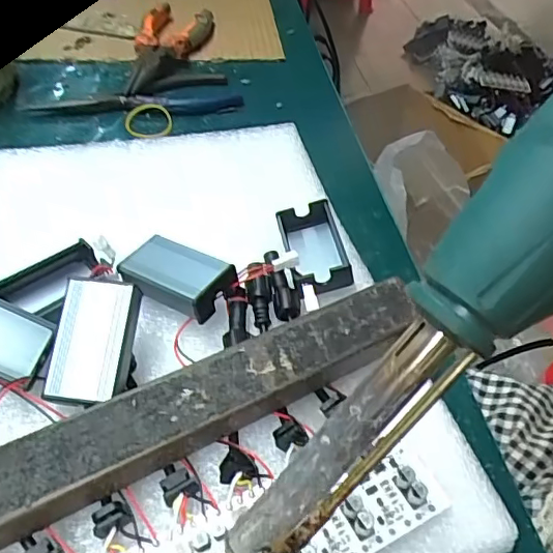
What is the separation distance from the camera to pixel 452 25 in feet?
6.343

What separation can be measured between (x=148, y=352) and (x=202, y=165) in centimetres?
15.2

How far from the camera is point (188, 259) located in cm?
27.1

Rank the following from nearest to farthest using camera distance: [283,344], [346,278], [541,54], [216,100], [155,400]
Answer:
[155,400] → [283,344] → [346,278] → [216,100] → [541,54]

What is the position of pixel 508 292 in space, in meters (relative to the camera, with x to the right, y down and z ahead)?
(0.055, 0.004, 0.136)

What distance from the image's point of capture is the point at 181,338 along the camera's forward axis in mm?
265

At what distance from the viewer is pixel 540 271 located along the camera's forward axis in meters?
0.134

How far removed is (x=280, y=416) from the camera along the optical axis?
0.236 m

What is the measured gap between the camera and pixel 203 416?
21.6 centimetres

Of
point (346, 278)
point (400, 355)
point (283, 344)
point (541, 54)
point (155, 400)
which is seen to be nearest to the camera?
point (400, 355)

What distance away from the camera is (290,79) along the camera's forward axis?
18.38 inches

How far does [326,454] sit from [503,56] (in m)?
1.977

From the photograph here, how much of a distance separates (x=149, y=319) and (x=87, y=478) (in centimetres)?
9.1

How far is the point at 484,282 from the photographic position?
0.138m

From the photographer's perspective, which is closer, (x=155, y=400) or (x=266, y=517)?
(x=266, y=517)

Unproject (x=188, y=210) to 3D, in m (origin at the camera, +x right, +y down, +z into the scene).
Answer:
(-0.060, -0.045, 0.392)

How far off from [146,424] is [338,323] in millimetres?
93

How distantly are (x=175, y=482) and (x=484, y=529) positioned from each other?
0.115 metres

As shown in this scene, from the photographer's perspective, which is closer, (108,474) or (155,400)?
(108,474)

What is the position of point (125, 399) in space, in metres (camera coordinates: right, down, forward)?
(-0.057, 0.046, 0.217)

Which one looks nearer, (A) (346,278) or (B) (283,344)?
(B) (283,344)

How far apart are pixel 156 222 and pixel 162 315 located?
13.5 cm

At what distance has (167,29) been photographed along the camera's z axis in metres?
0.506
